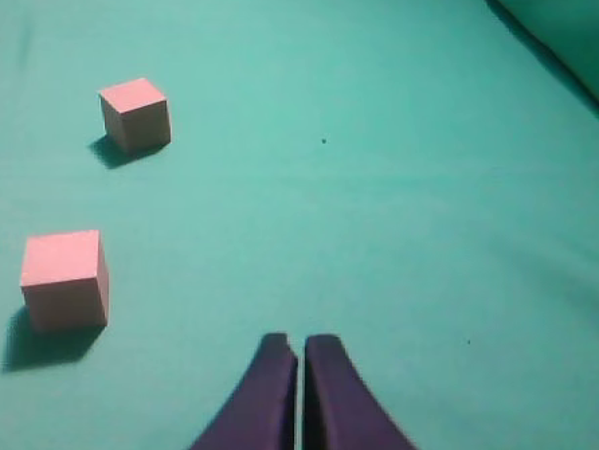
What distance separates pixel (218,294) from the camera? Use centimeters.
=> 30.9 centimeters
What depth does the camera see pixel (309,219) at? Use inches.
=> 13.8 inches
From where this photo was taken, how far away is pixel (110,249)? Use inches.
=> 13.0 inches
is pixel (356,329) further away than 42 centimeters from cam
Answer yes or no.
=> no
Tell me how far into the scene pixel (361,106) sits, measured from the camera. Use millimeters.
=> 442 millimeters
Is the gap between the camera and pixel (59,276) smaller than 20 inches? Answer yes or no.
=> yes
